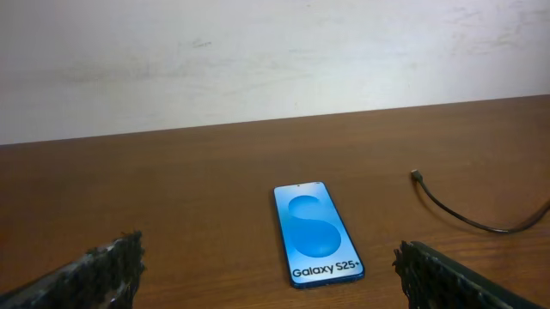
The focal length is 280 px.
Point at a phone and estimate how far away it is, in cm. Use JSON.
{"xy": [323, 261], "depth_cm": 29.4}
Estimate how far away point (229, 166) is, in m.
0.468
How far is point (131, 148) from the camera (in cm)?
54.6
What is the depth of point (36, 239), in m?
0.342
